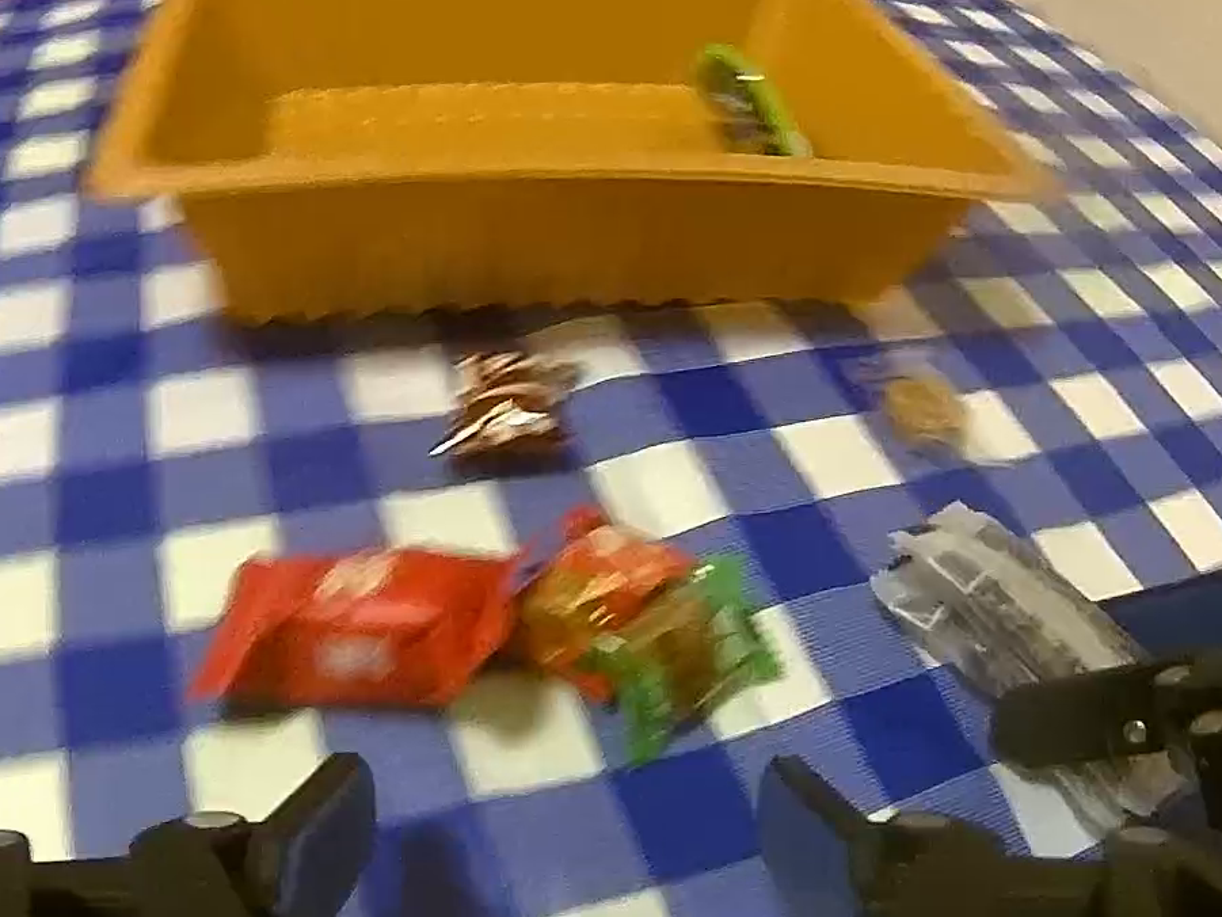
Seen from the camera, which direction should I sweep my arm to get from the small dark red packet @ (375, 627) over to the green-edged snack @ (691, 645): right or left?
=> Right.
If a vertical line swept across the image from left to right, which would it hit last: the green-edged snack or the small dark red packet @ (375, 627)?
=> The green-edged snack.
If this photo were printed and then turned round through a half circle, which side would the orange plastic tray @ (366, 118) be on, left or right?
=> Right.
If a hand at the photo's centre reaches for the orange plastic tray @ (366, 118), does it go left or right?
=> Left.
